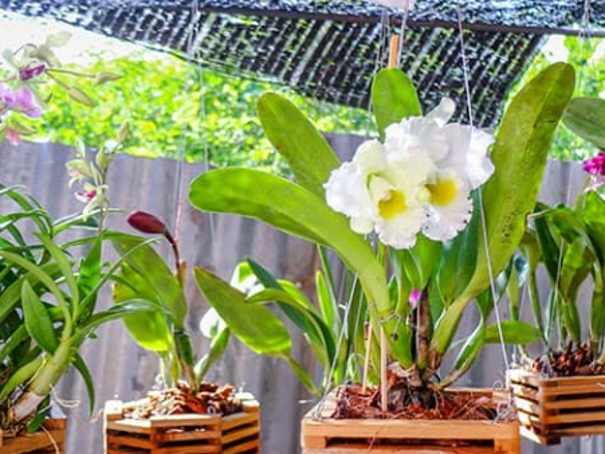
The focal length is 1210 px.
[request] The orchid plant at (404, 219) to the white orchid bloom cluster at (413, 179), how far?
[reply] About 36 mm
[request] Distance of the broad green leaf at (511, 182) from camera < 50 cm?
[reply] No
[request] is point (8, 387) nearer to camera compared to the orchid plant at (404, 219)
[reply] No
